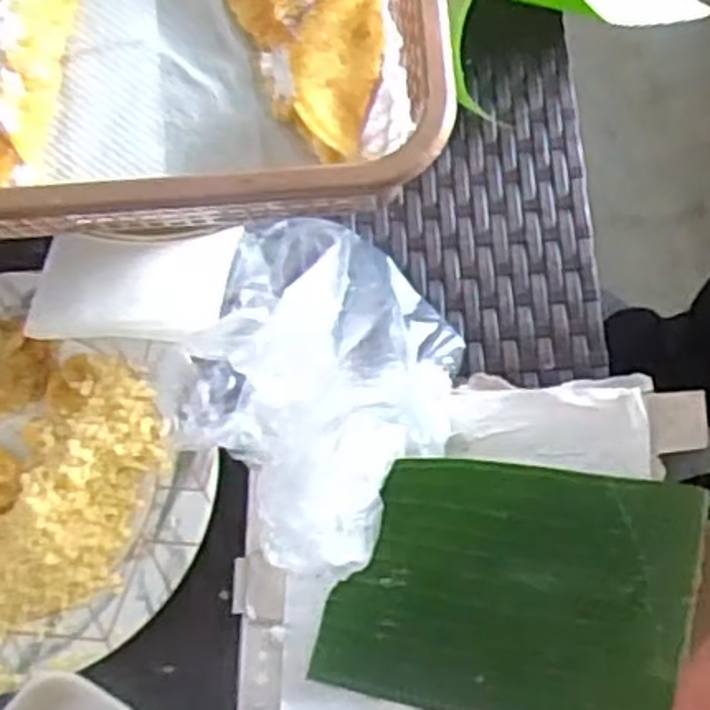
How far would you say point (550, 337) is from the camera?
0.543 m

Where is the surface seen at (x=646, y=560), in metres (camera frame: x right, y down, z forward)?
(0.155, 0.109, 0.495)

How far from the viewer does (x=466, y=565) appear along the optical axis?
50.3 centimetres

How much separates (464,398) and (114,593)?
8.29 inches

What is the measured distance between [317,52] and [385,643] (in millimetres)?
306

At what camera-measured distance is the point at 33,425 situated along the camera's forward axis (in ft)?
1.750

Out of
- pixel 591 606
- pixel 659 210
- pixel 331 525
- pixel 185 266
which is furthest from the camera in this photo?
pixel 659 210

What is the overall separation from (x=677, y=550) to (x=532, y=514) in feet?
0.258

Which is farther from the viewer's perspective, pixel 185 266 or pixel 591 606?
pixel 185 266

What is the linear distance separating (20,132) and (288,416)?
223 millimetres

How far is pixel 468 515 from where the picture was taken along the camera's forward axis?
50.5 centimetres

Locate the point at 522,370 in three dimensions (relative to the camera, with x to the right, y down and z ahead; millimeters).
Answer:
(96, 9, 538)

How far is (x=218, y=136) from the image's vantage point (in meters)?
0.498

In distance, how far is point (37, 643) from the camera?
498 mm

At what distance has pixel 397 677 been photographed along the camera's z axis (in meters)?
0.493

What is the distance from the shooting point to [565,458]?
51.7 cm

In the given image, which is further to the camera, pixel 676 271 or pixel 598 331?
pixel 676 271

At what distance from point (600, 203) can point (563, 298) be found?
2.627 ft

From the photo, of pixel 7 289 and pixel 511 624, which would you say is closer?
pixel 511 624

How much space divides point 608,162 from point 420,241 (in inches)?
31.64

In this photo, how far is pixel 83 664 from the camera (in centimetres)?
49.0

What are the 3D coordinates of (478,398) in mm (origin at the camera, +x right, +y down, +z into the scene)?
(68, 24, 515)

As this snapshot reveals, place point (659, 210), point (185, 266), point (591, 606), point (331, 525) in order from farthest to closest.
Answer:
point (659, 210), point (185, 266), point (591, 606), point (331, 525)
